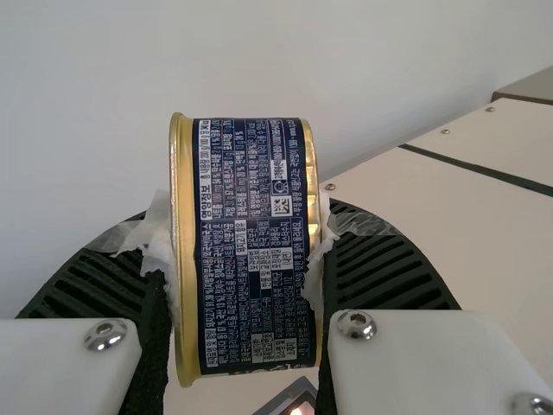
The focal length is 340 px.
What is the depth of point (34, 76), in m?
0.288
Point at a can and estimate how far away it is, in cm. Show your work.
Location: (252, 246)
Edges: (242, 118), (249, 372)
Span in the image = √((249 - 242)² + (372 - 118)²) = 254 px
True span ≈ 7.7 cm
Distance = focal length × true span / span in the image = 340 × 7.7 / 254 = 10.3 cm
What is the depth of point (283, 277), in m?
0.101
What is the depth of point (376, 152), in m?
0.554
